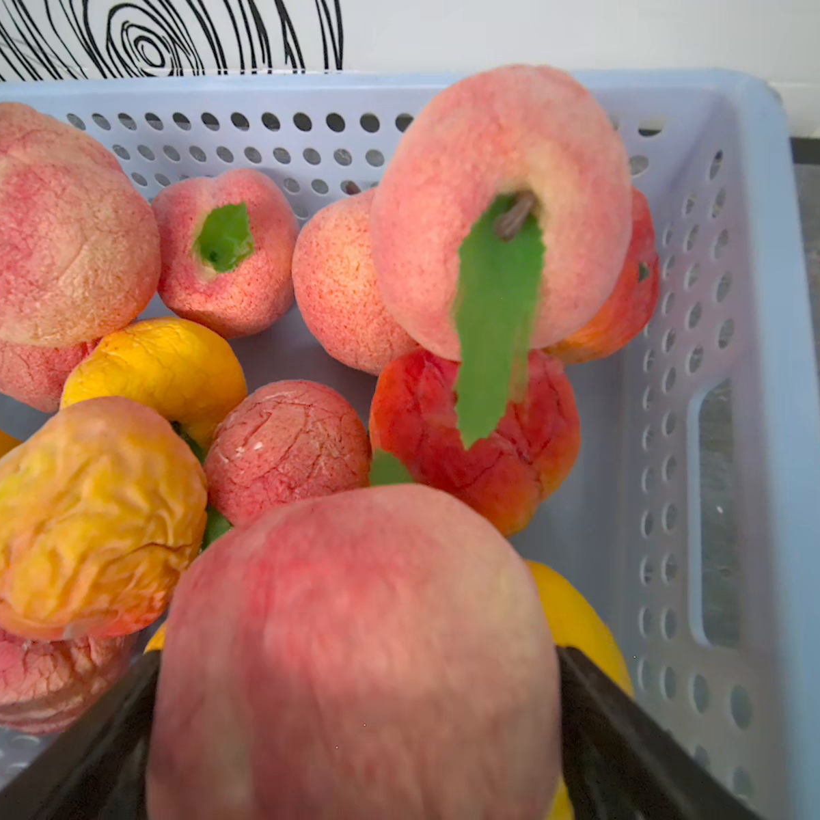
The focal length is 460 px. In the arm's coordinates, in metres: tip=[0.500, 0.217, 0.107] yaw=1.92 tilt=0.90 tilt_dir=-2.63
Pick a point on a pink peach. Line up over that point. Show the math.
Pink peach: at (353, 652)
Spot straight below the gripper: (365, 669)
Gap right in the image ≈ 0.005 m (as if seen from straight overhead; perspective puts the point's pixel left of the landing spot)
Gap up in the image ≈ 0.005 m
Image right, in the arm's axes = (cos(yaw), sin(yaw)) = (cos(1.92), sin(1.92)) = (-0.342, 0.940)
Image up, in the arm's axes = (-sin(yaw), cos(yaw)) = (-0.940, -0.342)
Move = gap right * image right + gap up * image up = 0.005 * (-0.342, 0.940) + 0.005 * (-0.940, -0.342) = (-0.006, 0.003) m
Target = tip + move = (0.500, 0.217) + (-0.006, 0.003) = (0.494, 0.220) m
Distance to move = sqrt((-0.006)^2 + 0.003^2) = 0.007 m
Lined up already (within 0.02 m)? 0.007 < 0.02, so yes
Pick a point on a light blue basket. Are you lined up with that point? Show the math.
Light blue basket: at (744, 426)
Spot straight below the gripper: (365, 669)
Gap right in the image ≈ 0.093 m
Gap up in the image ≈ 0.051 m
Image right, in the arm's axes = (cos(yaw), sin(yaw)) = (cos(1.92), sin(1.92)) = (-0.342, 0.940)
Image up, in the arm's axes = (-sin(yaw), cos(yaw)) = (-0.940, -0.342)
Move = gap right * image right + gap up * image up = 0.093 * (-0.342, 0.940) + 0.051 * (-0.940, -0.342) = (-0.080, 0.070) m
Target = tip + move = (0.500, 0.217) + (-0.080, 0.070) = (0.420, 0.287) m
Distance to move = sqrt((-0.080)^2 + 0.070^2) = 0.106 m
Lined up (within 0.02 m)? 0.106 >= 0.02, so no
